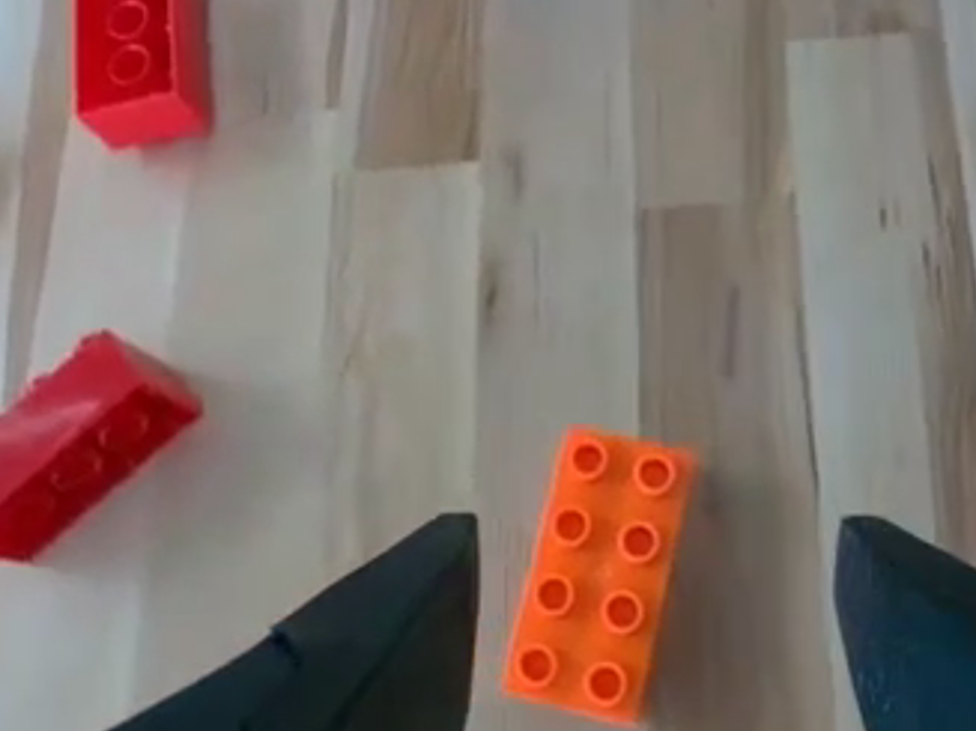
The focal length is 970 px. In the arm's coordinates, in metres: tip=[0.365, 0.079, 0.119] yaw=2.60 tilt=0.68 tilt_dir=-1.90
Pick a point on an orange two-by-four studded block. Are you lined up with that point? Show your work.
Orange two-by-four studded block: pixel (622, 478)
Going straight down, the gripper lands at: (720, 641)
Gap right in the picture ≈ -0.022 m
Gap up in the picture ≈ 0.036 m
Picture right, in the arm's axes = (cos(yaw), sin(yaw)) = (cos(2.60), sin(2.60)) = (-0.857, 0.516)
Picture up, in the arm's axes = (-sin(yaw), cos(yaw)) = (-0.516, -0.857)
Move = gap right × picture right + gap up × picture up = -0.022 × (-0.857, 0.516) + 0.036 × (-0.516, -0.857) = (0.000, -0.042) m
New position = tip + move = (0.365, 0.079) + (0.000, -0.042) = (0.365, 0.037) m
Length of the move = √(0.000² + (-0.042)²) = 0.042 m
Lined up (within 0.02 m)? 0.042 ≥ 0.02, so no
